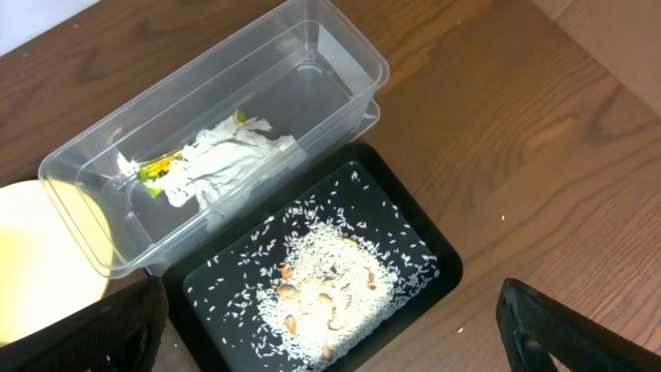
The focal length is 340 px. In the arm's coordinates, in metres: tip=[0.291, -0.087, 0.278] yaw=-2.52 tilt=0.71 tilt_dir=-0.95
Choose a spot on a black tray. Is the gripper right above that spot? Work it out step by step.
Black tray: pixel (388, 207)
Where the gripper would land: (328, 288)
Offset right in the picture ≈ 0.071 m
Offset up in the picture ≈ 0.093 m
Picture right, in the arm's axes = (cos(yaw), sin(yaw)) = (cos(-2.52), sin(-2.52)) = (-0.813, -0.582)
Picture up, in the arm's axes = (-sin(yaw), cos(yaw)) = (0.582, -0.813)
Move = offset right * picture right + offset up * picture up = 0.071 * (-0.813, -0.582) + 0.093 * (0.582, -0.813) = (-0.004, -0.117) m
Goal = tip + move = (0.291, -0.087) + (-0.004, -0.117) = (0.287, -0.204) m
Length of the move = sqrt((-0.004)^2 + (-0.117)^2) = 0.117 m
Lined up (within 0.02 m)? 0.117 >= 0.02, so no
